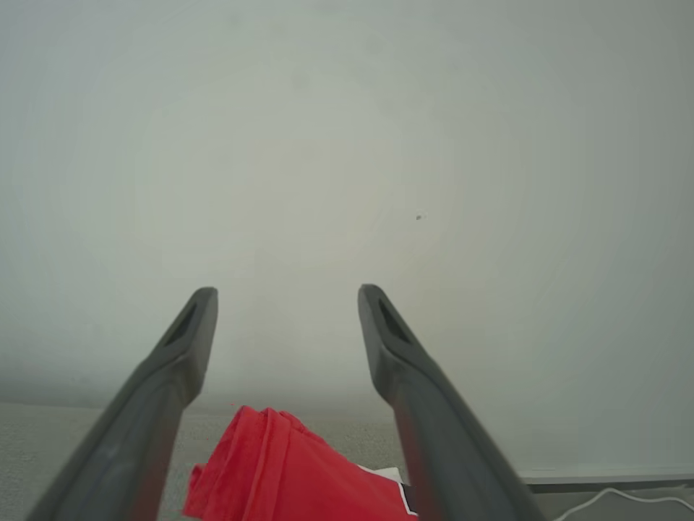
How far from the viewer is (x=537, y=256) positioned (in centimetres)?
48.4

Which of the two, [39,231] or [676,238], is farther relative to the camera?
[676,238]

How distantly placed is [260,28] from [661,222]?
537 mm

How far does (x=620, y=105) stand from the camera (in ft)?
1.356

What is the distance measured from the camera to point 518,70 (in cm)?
37.7

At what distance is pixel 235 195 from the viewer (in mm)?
372

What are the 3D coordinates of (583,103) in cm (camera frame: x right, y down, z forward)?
(25.0, -16.7, 40.4)

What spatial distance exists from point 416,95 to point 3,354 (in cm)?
57.7

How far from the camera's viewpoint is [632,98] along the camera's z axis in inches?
16.21

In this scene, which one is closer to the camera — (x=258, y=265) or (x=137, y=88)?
(x=137, y=88)

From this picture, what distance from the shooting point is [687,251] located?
0.523 metres

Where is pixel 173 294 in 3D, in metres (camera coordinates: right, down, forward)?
(-0.213, 0.042, 0.413)

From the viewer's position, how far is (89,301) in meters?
0.387

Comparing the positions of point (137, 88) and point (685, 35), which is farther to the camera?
point (685, 35)

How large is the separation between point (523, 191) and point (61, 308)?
562 millimetres

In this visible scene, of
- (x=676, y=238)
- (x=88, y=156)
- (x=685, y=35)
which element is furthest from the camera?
(x=676, y=238)

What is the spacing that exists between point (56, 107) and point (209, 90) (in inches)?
5.84

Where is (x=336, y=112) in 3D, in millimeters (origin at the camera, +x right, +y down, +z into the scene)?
(-11, -147, 353)

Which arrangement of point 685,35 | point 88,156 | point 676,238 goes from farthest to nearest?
point 676,238 → point 685,35 → point 88,156

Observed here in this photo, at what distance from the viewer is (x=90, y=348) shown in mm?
420

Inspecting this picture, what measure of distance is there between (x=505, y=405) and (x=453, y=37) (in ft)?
1.740

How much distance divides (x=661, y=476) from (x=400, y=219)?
2.274ft

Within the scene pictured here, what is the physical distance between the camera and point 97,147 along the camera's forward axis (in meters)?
0.310
